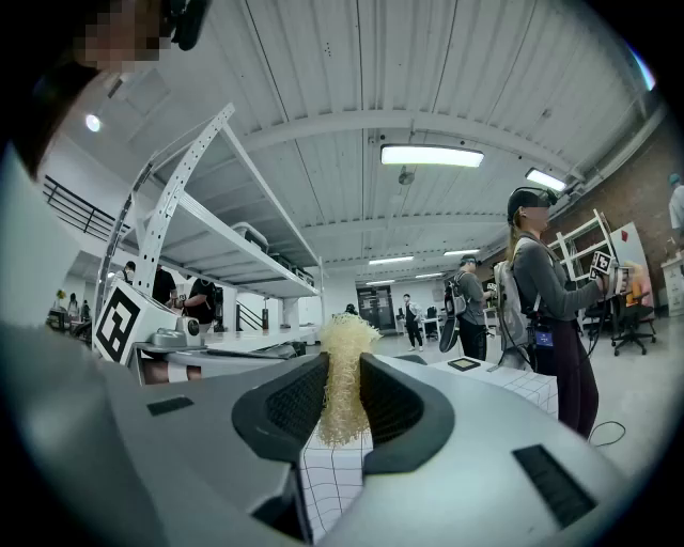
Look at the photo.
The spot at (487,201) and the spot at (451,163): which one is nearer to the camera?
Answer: The spot at (451,163).
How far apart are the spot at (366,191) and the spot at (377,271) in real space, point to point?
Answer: 9.1 feet.
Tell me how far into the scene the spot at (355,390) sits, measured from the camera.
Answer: 0.3 feet.
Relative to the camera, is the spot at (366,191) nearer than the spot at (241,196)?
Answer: No.
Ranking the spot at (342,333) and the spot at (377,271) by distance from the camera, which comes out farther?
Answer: The spot at (377,271).
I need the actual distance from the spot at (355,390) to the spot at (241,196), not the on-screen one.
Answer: 3.8 feet.
